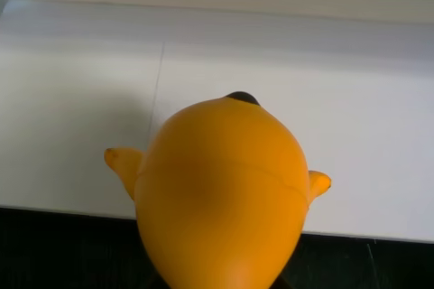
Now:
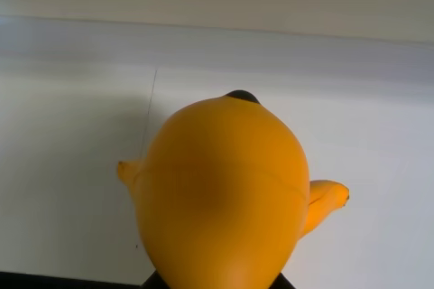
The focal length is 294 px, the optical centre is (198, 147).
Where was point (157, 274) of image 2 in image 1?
on the gripper
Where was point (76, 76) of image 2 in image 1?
[93, 52]
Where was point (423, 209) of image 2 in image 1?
[388, 161]
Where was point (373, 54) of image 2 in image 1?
[353, 33]
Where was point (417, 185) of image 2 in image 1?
[384, 141]
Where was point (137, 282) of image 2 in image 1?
hidden
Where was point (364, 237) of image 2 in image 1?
[337, 182]
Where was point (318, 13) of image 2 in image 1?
out of view
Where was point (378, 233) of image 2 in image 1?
[349, 179]
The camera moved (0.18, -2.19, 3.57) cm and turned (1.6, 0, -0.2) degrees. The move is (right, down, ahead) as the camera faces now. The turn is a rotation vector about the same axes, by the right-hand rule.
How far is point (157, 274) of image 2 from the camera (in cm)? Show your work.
Same point in image 1: it moves with the camera, so can't triangulate
Depth by eye ≈ 7.0 cm
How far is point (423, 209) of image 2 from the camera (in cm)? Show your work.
Same point in image 1: (388, 161)
Lens distortion: small
Corrected for the turn = (388, 161) rotated by (-1.6, 0, 0.2) degrees = (388, 170)
Disparity in y = 170 − 209 = -39 px
Pixels from centre = 170 − 147 = 23 px
Depth = (focal length × move down − pixels from centre × move ahead) / disparity = (294 × (-2.19) − 23 × 3.57) / (-39) = (-643.86 − 82.11) / (-39) = -725.97 / (-39) = 18.6 cm
